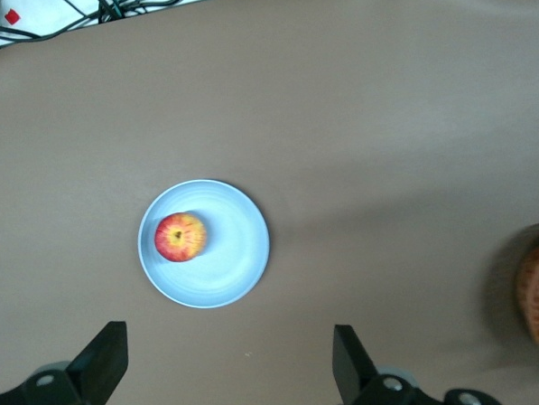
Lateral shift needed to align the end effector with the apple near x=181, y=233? Left 9.2 cm.
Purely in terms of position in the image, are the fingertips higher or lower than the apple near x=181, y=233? Lower.
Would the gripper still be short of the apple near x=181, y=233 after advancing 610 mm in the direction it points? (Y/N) N.
